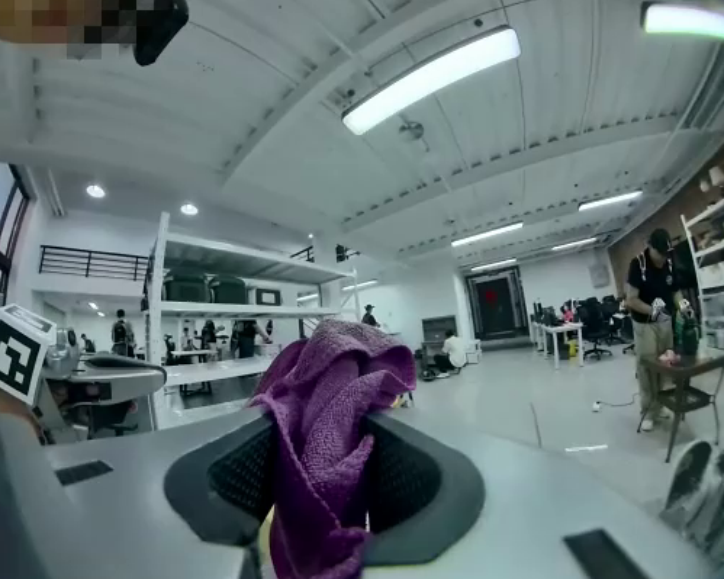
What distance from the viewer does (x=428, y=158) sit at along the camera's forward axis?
1.889 metres

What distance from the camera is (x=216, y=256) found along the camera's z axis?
1392 mm

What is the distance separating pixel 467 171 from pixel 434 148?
634 millimetres

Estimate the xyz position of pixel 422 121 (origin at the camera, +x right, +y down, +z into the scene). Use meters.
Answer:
(0.594, -1.507, 1.724)

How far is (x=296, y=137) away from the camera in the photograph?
1.691 metres

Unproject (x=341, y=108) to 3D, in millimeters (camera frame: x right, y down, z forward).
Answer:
(-111, -1451, 1478)

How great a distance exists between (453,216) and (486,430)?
3.207m

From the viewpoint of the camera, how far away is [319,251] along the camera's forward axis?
3015 millimetres

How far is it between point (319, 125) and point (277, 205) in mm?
1145

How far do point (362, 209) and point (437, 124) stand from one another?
1601mm

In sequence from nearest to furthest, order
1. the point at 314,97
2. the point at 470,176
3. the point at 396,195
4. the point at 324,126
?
the point at 314,97
the point at 324,126
the point at 470,176
the point at 396,195

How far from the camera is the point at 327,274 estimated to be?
7.734 feet

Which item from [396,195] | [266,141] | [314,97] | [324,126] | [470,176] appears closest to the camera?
[314,97]

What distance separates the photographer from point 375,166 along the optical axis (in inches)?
89.23

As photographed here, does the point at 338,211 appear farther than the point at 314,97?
Yes

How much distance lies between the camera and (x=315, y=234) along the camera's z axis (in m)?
3.015

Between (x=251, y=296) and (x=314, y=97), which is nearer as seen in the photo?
(x=314, y=97)

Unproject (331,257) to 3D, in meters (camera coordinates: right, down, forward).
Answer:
(-0.430, -0.461, 3.110)

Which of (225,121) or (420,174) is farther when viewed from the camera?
(420,174)

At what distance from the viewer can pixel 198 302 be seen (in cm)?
118.5

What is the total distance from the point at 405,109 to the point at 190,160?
2.019 meters

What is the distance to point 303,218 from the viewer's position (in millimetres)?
2785

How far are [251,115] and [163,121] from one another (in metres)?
0.743
